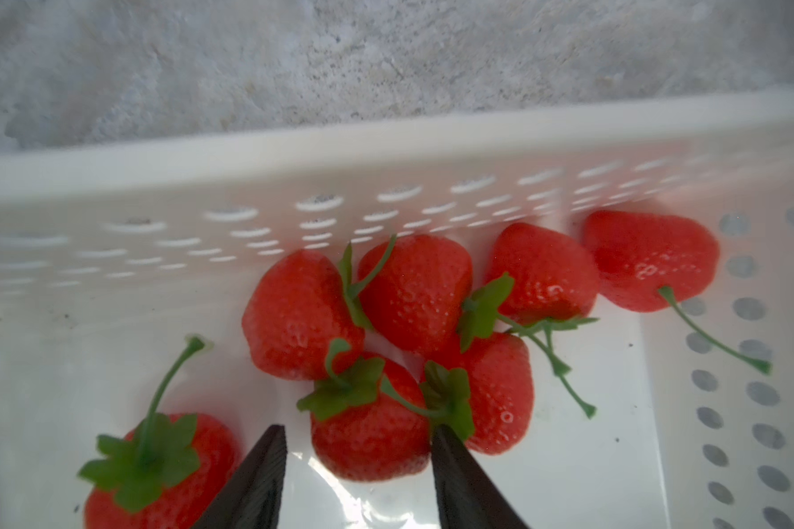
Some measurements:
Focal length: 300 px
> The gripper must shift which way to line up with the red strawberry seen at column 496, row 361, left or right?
right
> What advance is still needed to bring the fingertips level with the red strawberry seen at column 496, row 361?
approx. 1.0cm
